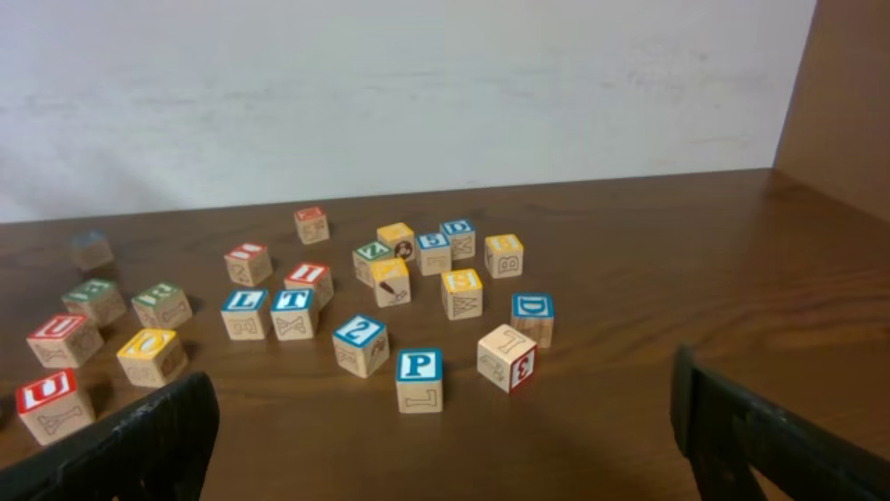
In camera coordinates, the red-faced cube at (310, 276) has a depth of 40 cm.
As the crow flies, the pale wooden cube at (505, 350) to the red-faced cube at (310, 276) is 19 cm.
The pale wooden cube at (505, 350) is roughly 4 cm across.
